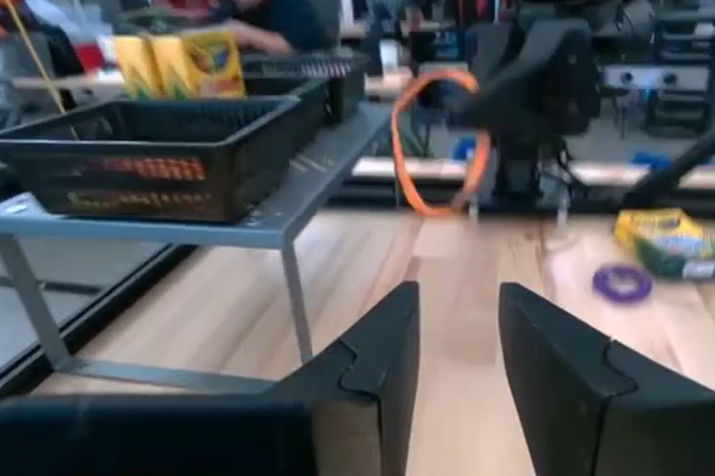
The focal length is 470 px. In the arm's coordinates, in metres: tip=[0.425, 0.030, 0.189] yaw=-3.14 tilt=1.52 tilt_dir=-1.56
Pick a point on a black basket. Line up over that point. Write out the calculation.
Black basket: at (125, 158)
Where the gripper would land: below the image
Gap right in the image: about -0.170 m
Gap up in the image: about 0.150 m
Image right, in the arm's axes = (cos(yaw), sin(yaw)) = (cos(-3.14), sin(-3.14)) = (-1.000, -0.002)
Image up, in the arm's axes = (-sin(yaw), cos(yaw)) = (0.002, -1.000)
Move = gap right * image right + gap up * image up = -0.170 * (-1.000, -0.002) + 0.150 * (0.002, -1.000) = (0.170, -0.150) m
Target = tip + move = (0.425, 0.030) + (0.170, -0.150) = (0.595, -0.120) m
Length of the move = sqrt(0.170^2 + (-0.150)^2) = 0.227 m
Lined up already (within 0.02 m)? 0.227 >= 0.02, so no
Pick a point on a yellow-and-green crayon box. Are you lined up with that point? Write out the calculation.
Yellow-and-green crayon box: at (682, 256)
Where the gripper would land: below the image
Gap right in the image: about 0.228 m
Gap up in the image: about 0.300 m
Image right, in the arm's axes = (cos(yaw), sin(yaw)) = (cos(-3.14), sin(-3.14)) = (-1.000, -0.002)
Image up, in the arm's axes = (-sin(yaw), cos(yaw)) = (0.002, -1.000)
Move = gap right * image right + gap up * image up = 0.228 * (-1.000, -0.002) + 0.300 * (0.002, -1.000) = (-0.227, -0.300) m
Target = tip + move = (0.425, 0.030) + (-0.227, -0.300) = (0.198, -0.270) m
Length of the move = sqrt((-0.227)^2 + (-0.300)^2) = 0.376 m
Lined up (within 0.02 m)? 0.376 >= 0.02, so no
